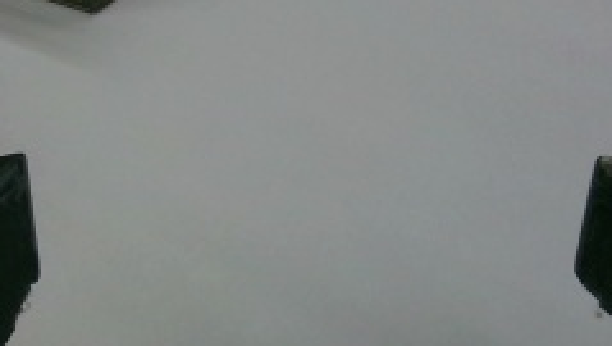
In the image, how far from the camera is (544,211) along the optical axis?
0.209 meters

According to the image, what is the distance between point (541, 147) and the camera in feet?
0.753

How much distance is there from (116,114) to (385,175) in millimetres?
126

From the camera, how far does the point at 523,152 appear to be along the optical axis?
0.228 metres

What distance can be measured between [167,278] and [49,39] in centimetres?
17.7

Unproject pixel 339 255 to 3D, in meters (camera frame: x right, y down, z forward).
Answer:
(0.011, 0.028, 0.199)

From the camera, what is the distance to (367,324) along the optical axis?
0.182m

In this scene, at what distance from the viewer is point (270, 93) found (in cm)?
25.7

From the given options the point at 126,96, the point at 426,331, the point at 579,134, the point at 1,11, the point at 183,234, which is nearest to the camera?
the point at 426,331

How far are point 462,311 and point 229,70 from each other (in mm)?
154

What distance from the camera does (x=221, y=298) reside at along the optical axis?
18.9cm

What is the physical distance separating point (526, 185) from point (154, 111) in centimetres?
15.9

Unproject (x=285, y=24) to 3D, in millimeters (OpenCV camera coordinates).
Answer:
(-11, -80, 294)

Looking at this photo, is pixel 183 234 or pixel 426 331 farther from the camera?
pixel 183 234

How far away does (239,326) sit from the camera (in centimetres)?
18.2

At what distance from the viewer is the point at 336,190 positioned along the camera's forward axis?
218mm

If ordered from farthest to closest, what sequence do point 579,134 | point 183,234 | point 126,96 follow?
point 126,96 > point 579,134 > point 183,234

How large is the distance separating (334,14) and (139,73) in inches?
4.27

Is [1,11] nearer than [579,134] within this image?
No

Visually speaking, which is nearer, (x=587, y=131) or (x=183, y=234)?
(x=183, y=234)

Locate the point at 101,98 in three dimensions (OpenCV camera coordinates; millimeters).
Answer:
(-99, -36, 259)

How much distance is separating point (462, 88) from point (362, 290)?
113 millimetres

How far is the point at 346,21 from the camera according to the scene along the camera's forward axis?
29.4 centimetres
